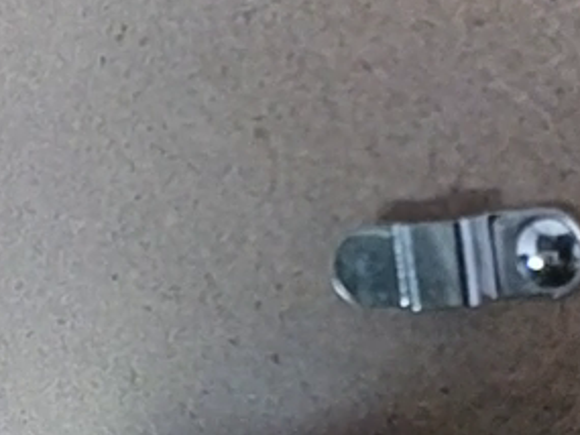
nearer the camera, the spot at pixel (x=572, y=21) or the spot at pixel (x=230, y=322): spot at pixel (x=572, y=21)
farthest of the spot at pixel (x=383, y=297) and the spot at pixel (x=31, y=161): spot at pixel (x=31, y=161)
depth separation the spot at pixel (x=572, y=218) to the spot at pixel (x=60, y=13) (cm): 3.8
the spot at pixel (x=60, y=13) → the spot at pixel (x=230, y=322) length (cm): 5.7
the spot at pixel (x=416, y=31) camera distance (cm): 7.4
